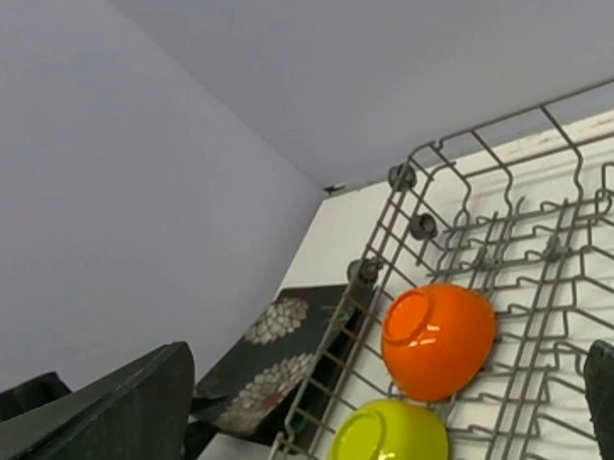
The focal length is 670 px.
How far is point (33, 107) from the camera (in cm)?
81.5
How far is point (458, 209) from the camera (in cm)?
76.1
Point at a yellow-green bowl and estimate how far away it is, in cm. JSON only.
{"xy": [389, 450], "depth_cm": 52.2}
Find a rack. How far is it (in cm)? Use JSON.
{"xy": [608, 226], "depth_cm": 58.0}
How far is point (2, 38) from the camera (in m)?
0.800
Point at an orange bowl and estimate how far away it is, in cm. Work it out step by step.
Location: (438, 331)
Edge pixels: (439, 284), (439, 399)
Size in the image = 399 - 284 = 115 px
True size ≈ 10.1 cm
Distance = focal length · true size / size in the image = 670 · 10.1 / 115 = 58.8 cm
